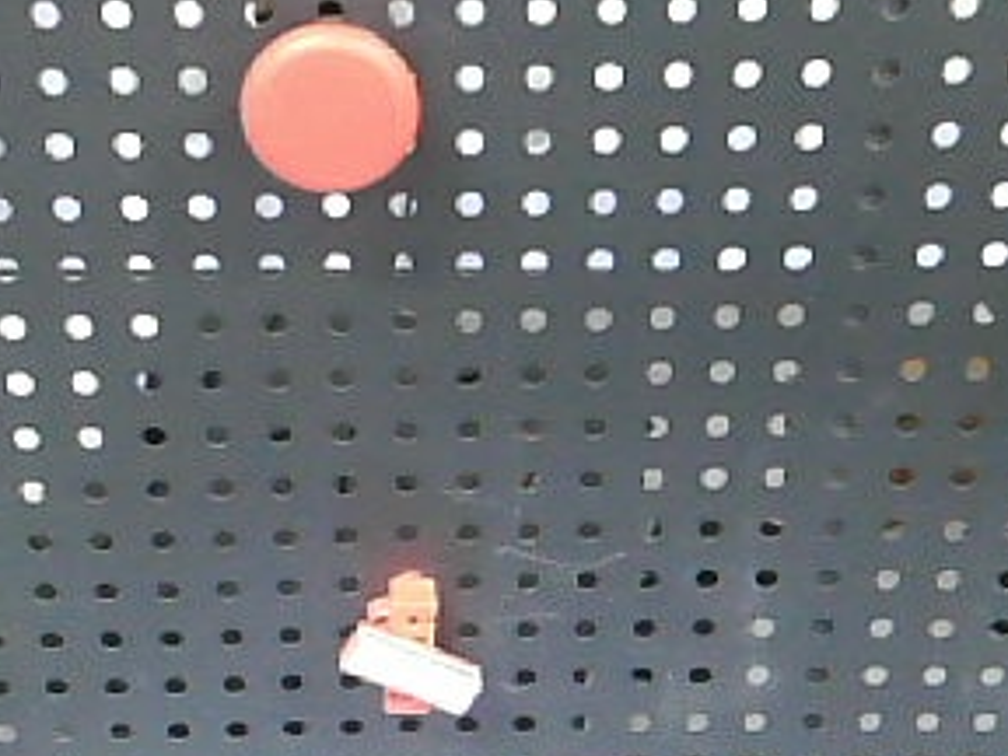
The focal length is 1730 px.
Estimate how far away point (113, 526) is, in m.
0.442
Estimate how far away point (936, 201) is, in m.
0.408
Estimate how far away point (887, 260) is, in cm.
41.5
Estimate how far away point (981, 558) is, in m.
0.454
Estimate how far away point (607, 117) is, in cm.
39.7
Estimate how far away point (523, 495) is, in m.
0.444
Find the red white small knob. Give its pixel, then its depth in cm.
(397, 649), 44.8 cm
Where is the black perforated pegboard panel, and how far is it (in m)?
(131, 264), 0.410 m
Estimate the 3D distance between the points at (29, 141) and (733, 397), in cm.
18.2
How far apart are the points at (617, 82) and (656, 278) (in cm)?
5.1
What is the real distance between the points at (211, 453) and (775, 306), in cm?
14.5
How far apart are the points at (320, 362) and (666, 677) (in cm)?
13.4
